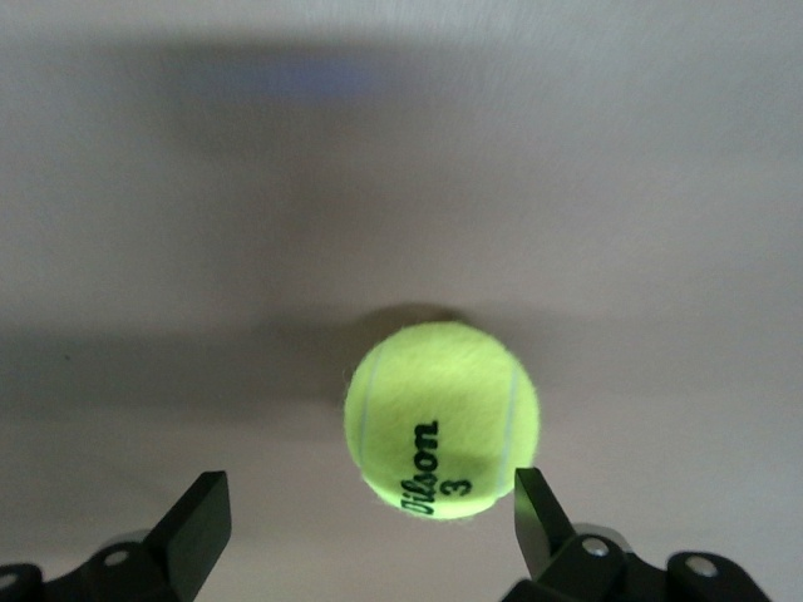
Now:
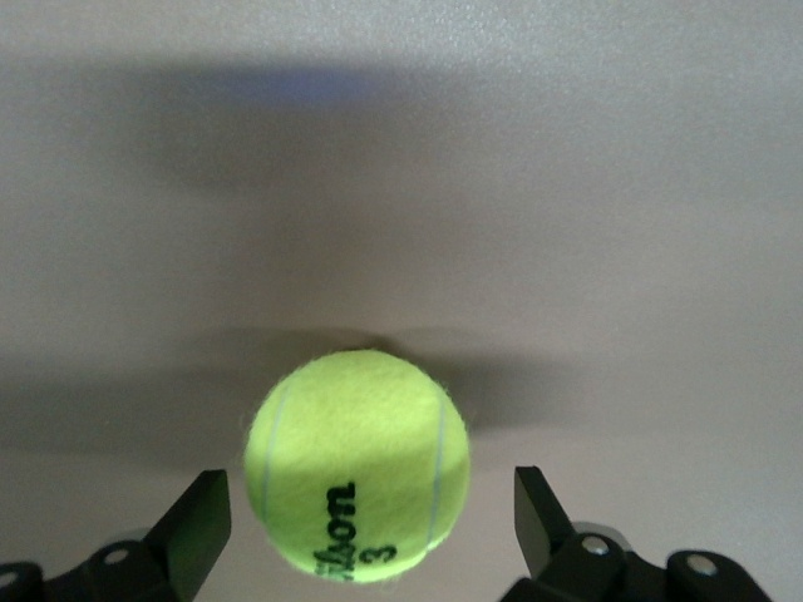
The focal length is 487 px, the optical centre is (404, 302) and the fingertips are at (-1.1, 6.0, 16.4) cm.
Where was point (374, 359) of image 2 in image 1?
[456, 326]
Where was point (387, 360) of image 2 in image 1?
[466, 328]
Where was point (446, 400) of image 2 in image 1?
[516, 363]
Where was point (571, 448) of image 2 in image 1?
[613, 405]
